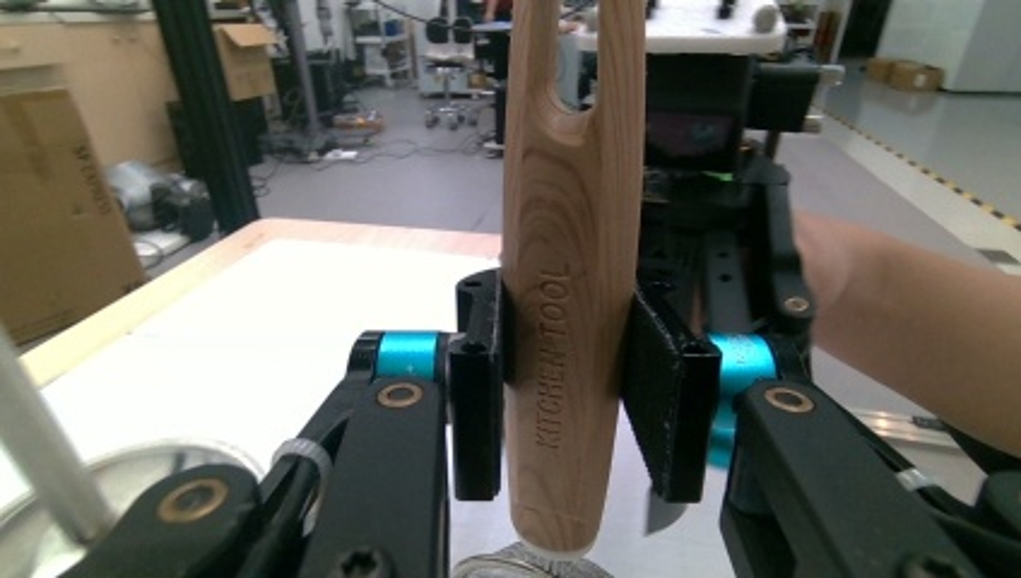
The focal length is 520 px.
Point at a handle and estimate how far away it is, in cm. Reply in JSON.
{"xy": [574, 299], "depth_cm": 9.1}
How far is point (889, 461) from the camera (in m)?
0.06
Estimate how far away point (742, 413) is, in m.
0.07
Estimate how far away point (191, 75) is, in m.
1.16
